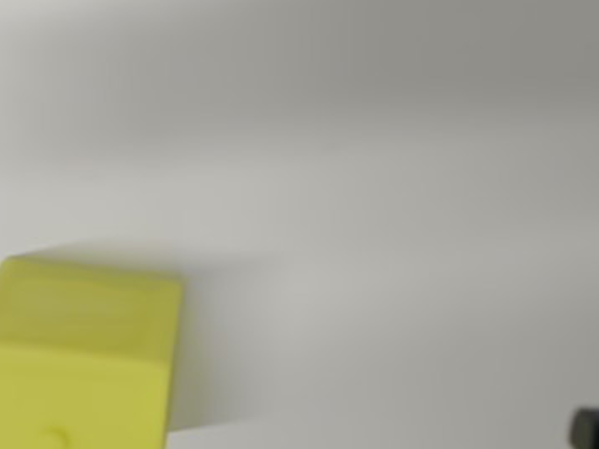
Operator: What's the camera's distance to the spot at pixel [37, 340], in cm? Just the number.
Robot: 20.5
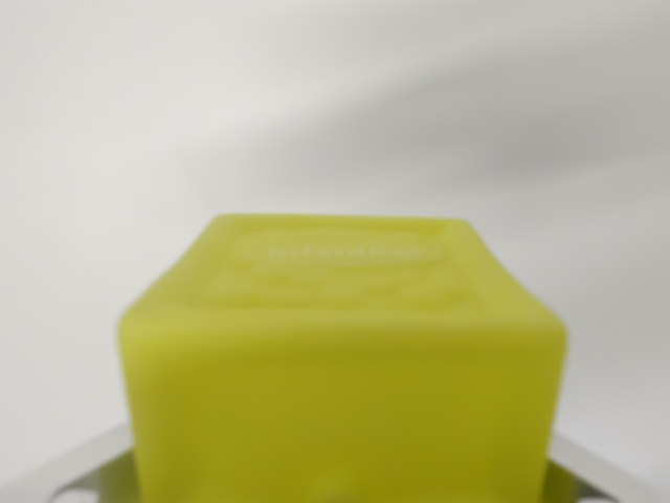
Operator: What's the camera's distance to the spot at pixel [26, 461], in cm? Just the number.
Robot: 36.2
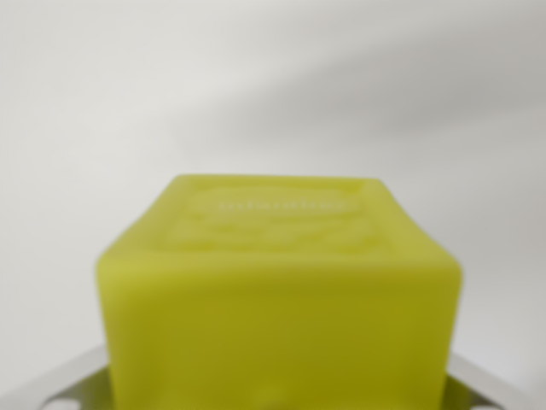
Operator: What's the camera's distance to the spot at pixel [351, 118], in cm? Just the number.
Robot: 35.2
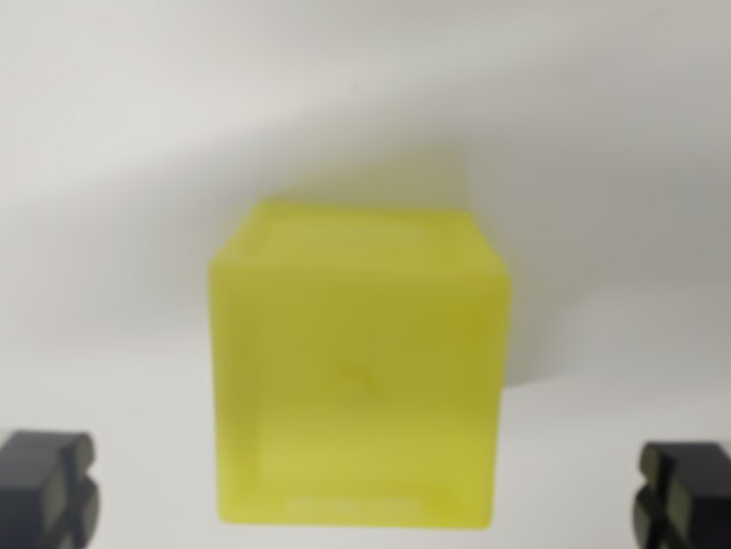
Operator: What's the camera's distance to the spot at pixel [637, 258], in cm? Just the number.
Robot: 17.2
